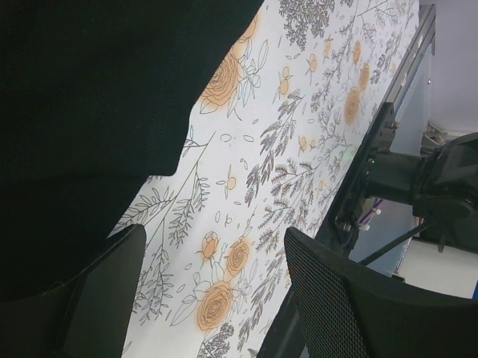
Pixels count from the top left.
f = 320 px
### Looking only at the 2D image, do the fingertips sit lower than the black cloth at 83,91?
yes

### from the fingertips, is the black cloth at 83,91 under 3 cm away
no

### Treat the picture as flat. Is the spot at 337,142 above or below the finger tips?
above

